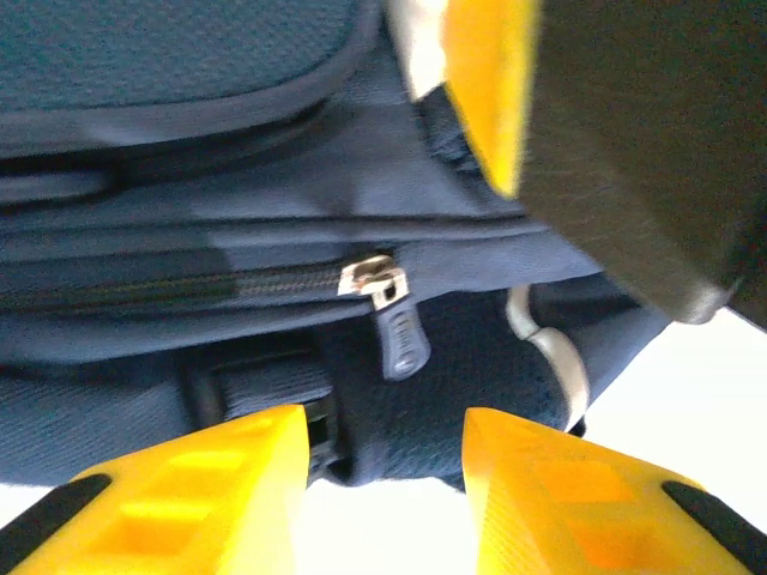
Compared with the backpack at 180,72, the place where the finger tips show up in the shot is lower.
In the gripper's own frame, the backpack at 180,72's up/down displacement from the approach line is 65 mm up.
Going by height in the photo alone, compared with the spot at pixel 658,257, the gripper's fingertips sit lower.
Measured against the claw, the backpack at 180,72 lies left.
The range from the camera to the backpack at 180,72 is 77 mm.
